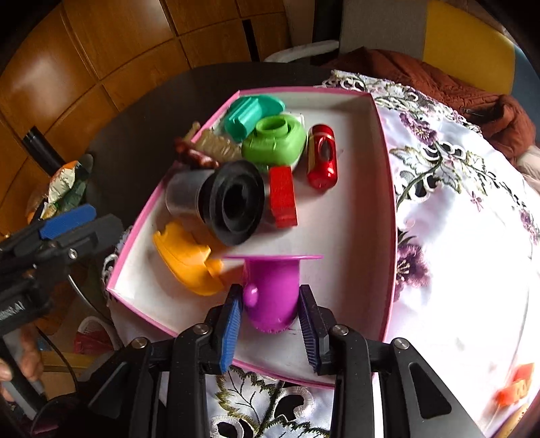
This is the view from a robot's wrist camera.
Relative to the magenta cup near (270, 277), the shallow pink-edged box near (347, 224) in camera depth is farther.
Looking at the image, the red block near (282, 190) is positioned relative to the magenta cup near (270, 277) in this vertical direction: up.
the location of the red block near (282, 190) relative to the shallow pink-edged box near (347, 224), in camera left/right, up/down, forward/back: 50 millimetres to the left, 20 millimetres up and 16 millimetres back
